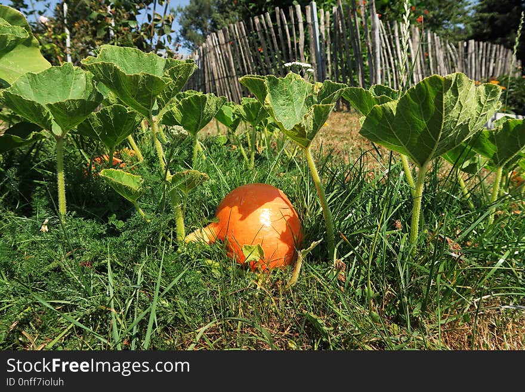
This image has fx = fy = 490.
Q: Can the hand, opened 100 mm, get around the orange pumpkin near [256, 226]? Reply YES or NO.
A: NO
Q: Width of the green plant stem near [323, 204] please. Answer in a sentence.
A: The real width of the green plant stem near [323, 204] is roughly 12 mm.
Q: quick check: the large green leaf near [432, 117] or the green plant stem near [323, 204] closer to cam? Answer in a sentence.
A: Between the large green leaf near [432, 117] and the green plant stem near [323, 204], the lens is nearest to the large green leaf.
